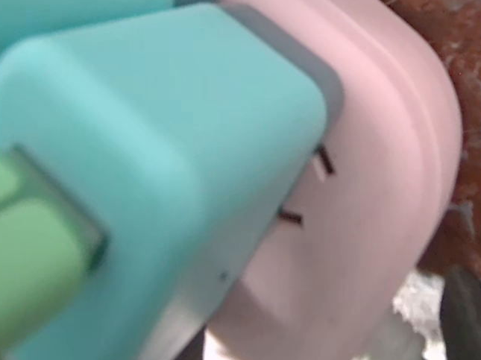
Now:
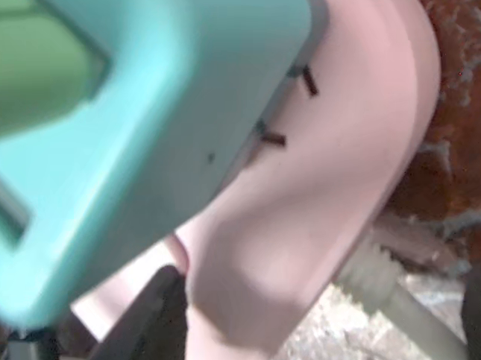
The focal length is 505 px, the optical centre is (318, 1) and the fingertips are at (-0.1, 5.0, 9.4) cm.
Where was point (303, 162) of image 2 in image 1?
[322, 244]
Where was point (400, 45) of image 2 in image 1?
[420, 125]
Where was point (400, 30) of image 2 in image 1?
[420, 107]
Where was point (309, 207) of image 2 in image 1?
[328, 289]
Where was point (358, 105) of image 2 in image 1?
[377, 187]
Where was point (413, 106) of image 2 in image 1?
[435, 190]
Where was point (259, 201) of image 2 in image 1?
[279, 278]
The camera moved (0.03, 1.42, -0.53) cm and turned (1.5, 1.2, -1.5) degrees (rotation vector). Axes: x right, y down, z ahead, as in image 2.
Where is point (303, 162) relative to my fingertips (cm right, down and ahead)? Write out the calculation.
Same point in image 1: (322, 244)
Lens distortion: small
Without the rotation = (322, 244) rotated by (-1.5, -1.2, 1.5) degrees = (305, 260)
Parallax in y = 260 - 162 = 98 px
Pixels from centre = 260 - 1 = 259 px
Depth = (focal length · move down - pixels from centre · move ahead) / parallax = (505 · 1.42 - 259 · (-0.53)) / 98 = (717.1 - (-137.27)) / 98 = 854.37 / 98 = 8.7 cm
Right of the camera ≈ -0.3 cm
Down from the camera ≈ 2.6 cm
From the fingertips = (right, down, depth) - fingertips = (-0.3, 2.6, 8.7) - (-0.1, 5.0, 9.4) = (-0.2, -2.4, -0.7) cm
Between the fingers? no
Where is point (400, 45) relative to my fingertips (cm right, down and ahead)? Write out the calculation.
Same point in image 1: (420, 125)
Lens distortion: small
Without the rotation = (420, 125) rotated by (-1.5, -1.2, 1.5) degrees = (406, 141)
Parallax in y = 141 - 45 = 96 px
Pixels from centre = 141 - 1 = 140 px
Depth = (focal length · move down - pixels from centre · move ahead) / parallax = (505 · 1.42 - 140 · (-0.53)) / 96 = (717.1 - (-74.2)) / 96 = 791.3 / 96 = 8.2 cm
Right of the camera = (x - centre x) · depth / focal length = (400 - 318) · 8.2 / 505 = 1.3 cm
Down from the camera = (y - centre y) · depth / focal length = (45 - 1) · 8.2 / 505 = 0.7 cm
From the fingertips = (right, down, depth) - fingertips = (1.3, 0.7, 8.2) - (-0.1, 5.0, 9.4) = (1.4, -4.3, -1.2) cm
Between the fingers? no
